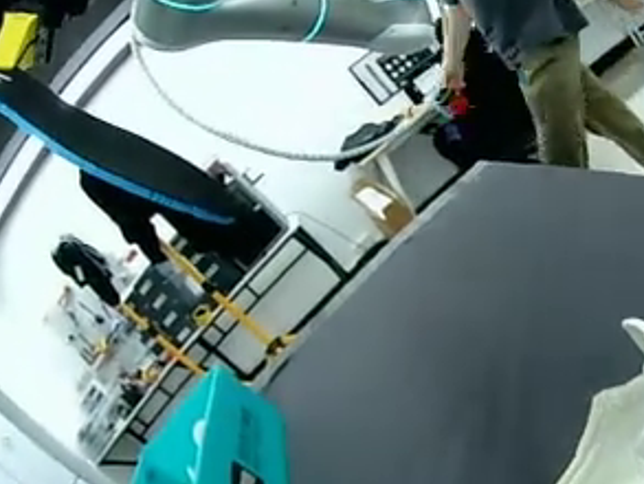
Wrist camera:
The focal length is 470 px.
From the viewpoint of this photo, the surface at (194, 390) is 80.7 cm away.
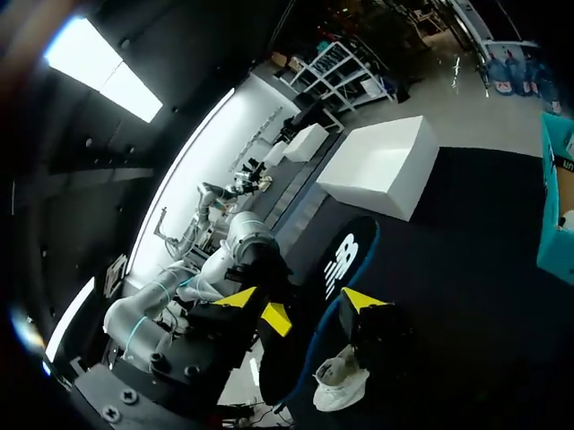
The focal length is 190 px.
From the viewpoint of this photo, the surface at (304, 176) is 129.8 cm away.
